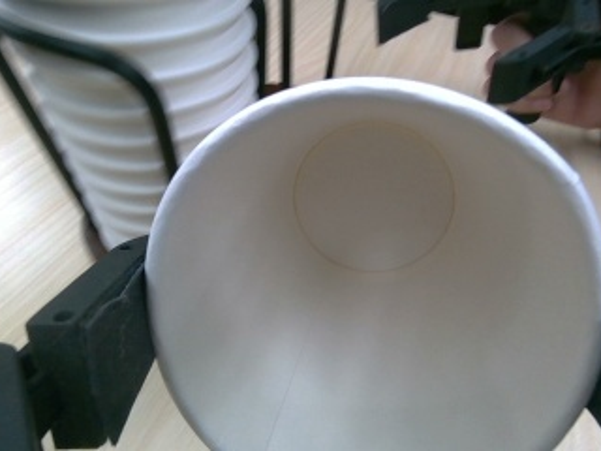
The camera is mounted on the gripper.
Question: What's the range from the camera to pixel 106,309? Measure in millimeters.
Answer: The depth is 64 mm.

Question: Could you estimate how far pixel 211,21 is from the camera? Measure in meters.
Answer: Around 0.127 m.

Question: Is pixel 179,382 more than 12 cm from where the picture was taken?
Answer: Nope

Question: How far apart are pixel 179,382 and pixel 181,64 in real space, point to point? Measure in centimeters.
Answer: Straight line: 9.8 cm.

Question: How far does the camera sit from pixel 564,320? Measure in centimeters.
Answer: Roughly 6.8 cm from the viewpoint.

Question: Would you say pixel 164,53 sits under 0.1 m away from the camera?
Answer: Nope

